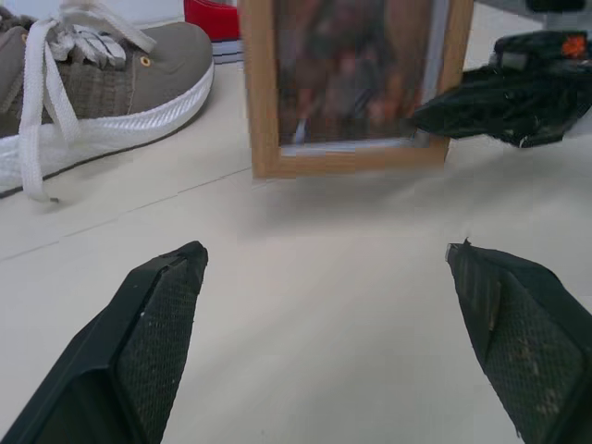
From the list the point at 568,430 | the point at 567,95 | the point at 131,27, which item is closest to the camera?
the point at 568,430

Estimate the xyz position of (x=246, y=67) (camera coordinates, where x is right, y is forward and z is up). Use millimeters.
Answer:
(-26, 188, 81)

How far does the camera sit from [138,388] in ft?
0.208

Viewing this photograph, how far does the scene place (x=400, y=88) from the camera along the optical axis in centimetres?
21.7

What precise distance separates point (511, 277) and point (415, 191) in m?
0.217

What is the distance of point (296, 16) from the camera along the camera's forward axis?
0.609 ft

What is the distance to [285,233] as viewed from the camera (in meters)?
0.252

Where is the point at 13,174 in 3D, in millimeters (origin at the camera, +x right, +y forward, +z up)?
(-203, 258, 35)

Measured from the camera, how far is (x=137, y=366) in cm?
6.3

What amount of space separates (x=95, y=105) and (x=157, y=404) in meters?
0.281

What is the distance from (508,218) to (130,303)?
0.894 ft

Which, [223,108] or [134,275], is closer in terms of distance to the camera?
[134,275]

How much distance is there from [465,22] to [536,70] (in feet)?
0.167

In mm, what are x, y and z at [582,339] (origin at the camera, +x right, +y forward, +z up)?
(46, 58, -19)

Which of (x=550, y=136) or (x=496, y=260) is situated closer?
(x=496, y=260)

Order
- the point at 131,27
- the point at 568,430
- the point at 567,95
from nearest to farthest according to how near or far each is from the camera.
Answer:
the point at 568,430, the point at 567,95, the point at 131,27

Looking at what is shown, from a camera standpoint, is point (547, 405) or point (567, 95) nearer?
point (547, 405)

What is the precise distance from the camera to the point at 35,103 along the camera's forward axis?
239 millimetres

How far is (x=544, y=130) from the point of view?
0.706ft

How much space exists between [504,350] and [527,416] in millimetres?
12

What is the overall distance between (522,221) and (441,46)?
141mm

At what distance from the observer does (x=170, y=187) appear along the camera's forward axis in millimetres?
286

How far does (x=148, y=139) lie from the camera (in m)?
0.320
